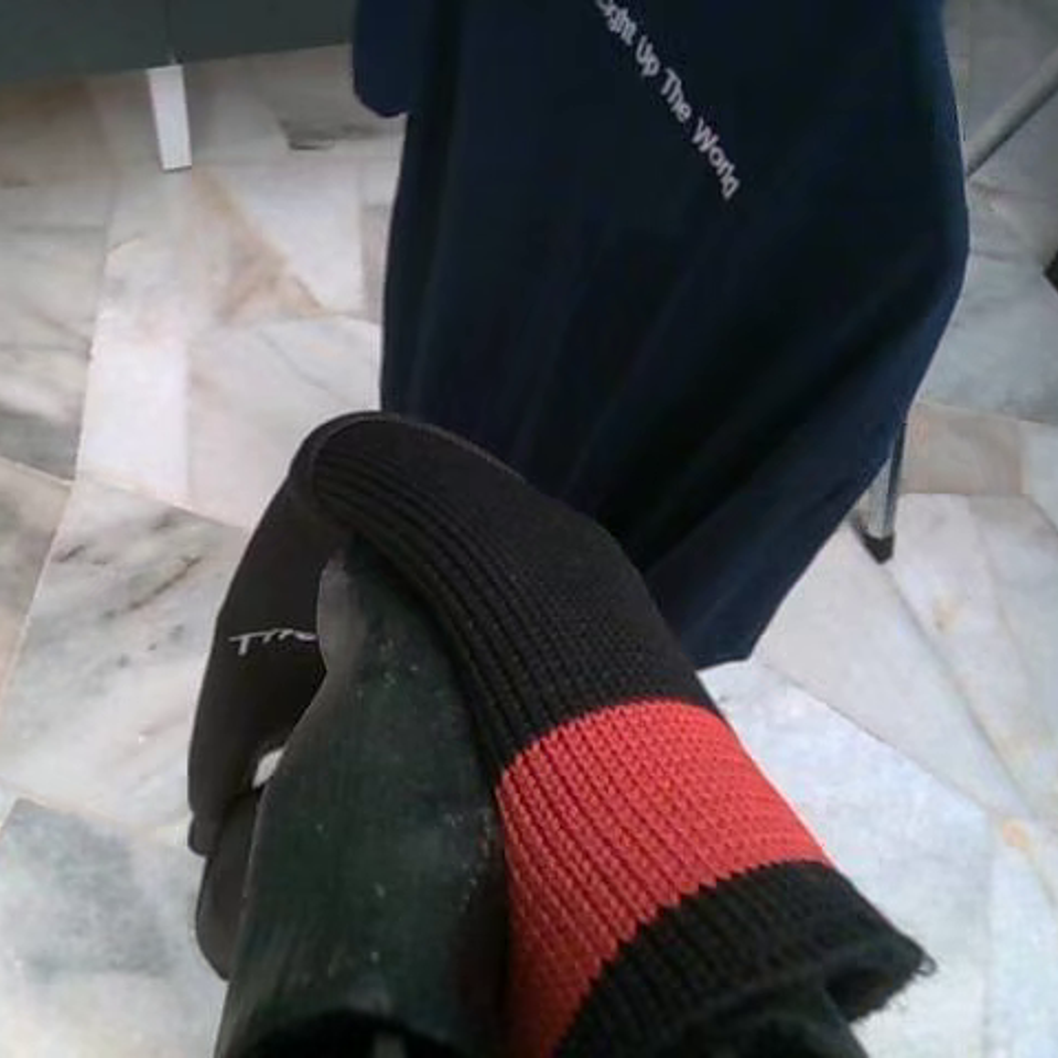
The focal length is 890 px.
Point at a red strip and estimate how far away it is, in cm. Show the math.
Location: (642, 803)
Endpoints: (527, 751), (647, 922)
Span in the image = sqrt((647 - 527)^2 + (922 - 751)^2) = 209 px
Real span: about 1.7 cm
Depth = focal length * real span / span in the image = 890 * 1.7 / 209 = 7.2 cm
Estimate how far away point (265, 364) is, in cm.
103.5
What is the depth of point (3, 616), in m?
0.872
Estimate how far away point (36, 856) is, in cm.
77.6
